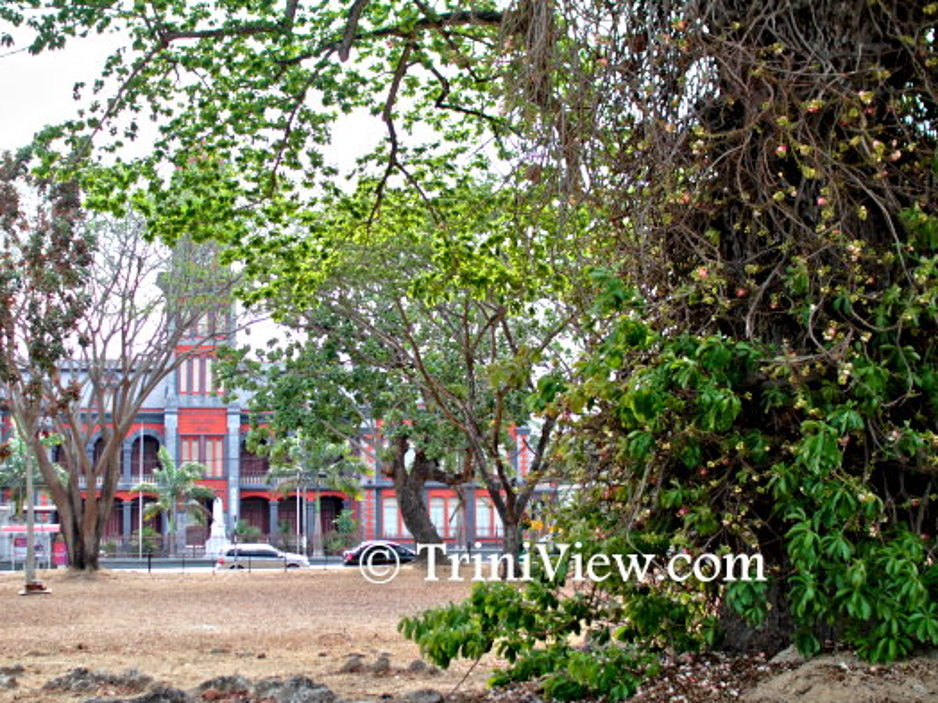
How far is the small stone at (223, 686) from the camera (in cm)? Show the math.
Edge pixels: (195, 689), (250, 685)
Physical size ~ 35.4 cm
Size in the image = sqrt((250 - 195)**2 + (689 - 685)**2) = 55 px
Focal length ~ 1150 px
Depth = focal length * physical size / size in the image = 1150 * 35.4 / 55 = 740.2 cm
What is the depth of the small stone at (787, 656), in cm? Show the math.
Edge pixels: (770, 663), (797, 648)
Physical size ~ 14.2 cm
Size in the image = sqrt((797 - 770)**2 + (663 - 648)**2) = 31 px
Depth = focal length * physical size / size in the image = 1150 * 14.2 / 31 = 526.8 cm
